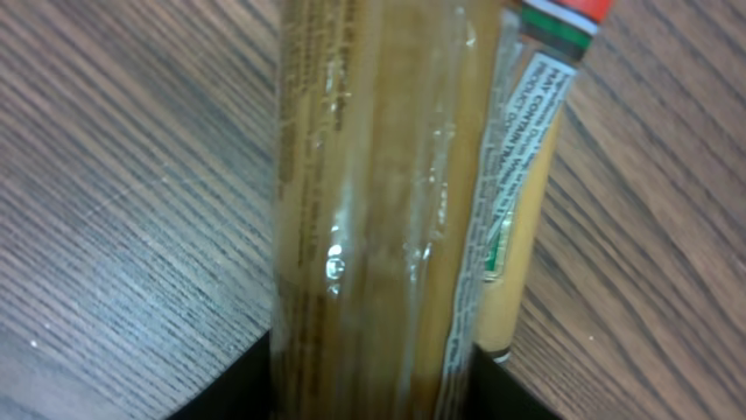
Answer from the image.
[request] Which way is the package at [392, 93] from the fingertips, left or right, and how far?
[reply] Roughly 0.4 centimetres to the right for the package at [392, 93].
[request] up or down, end-effector frame, gripper line to the package at [392, 93], how far
[reply] Moving 6.2 centimetres up aligns it.
